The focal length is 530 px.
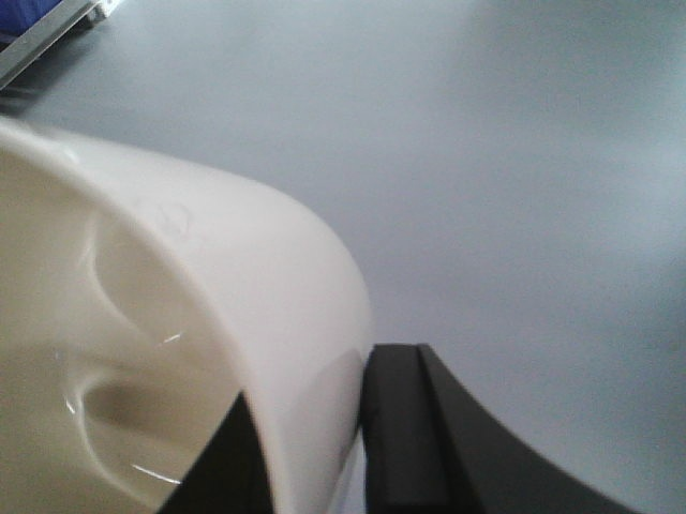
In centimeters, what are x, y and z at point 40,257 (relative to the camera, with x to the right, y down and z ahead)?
(-8.7, 0.6, 15.3)

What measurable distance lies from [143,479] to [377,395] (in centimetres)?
9.3

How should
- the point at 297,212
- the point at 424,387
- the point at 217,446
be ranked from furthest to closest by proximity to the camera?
the point at 297,212
the point at 424,387
the point at 217,446

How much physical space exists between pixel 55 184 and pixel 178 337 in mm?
57

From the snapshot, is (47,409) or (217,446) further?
(47,409)

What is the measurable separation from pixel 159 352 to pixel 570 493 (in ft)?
0.412

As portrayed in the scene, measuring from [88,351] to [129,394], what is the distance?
18 millimetres

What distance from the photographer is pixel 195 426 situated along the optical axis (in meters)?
0.158

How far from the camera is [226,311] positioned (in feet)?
0.274

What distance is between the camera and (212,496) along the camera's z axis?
0.071 meters

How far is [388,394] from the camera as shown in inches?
3.96

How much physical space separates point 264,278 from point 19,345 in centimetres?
10.2

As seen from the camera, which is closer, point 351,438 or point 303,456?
point 303,456

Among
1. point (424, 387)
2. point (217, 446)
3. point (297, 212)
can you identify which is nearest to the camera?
point (217, 446)

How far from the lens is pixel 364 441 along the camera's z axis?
0.097 meters

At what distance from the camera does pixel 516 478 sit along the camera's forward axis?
2.81 inches

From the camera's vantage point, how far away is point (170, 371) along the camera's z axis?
162 mm

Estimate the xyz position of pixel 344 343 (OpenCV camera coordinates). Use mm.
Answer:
(0, 21, 107)

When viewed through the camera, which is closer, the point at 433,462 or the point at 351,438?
the point at 433,462

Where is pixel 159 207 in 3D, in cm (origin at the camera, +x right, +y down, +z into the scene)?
(-3.3, -0.6, 9.5)

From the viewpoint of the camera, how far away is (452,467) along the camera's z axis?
7.8 cm

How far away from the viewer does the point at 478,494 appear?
0.067 meters

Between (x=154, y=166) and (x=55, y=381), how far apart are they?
0.276 ft
